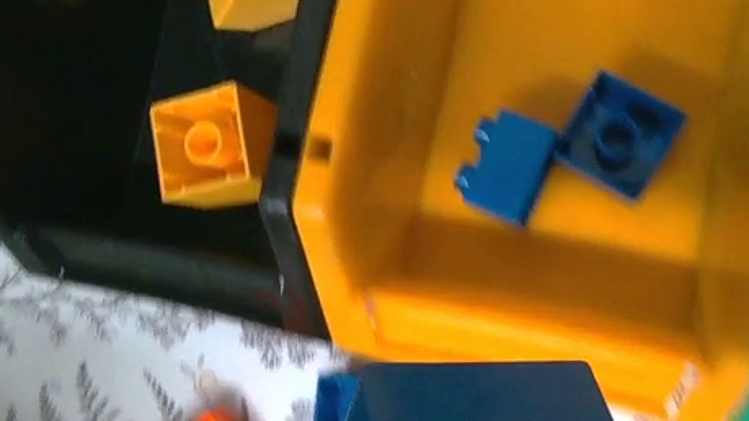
(1) Tell me how wide the deep blue brick located at (501, 185) is. (in cm) Leave out the unit.
Solution: 2.2
(2) Distance of the black bin from the lens, in cm? Leave out the unit.
Solution: 22.0
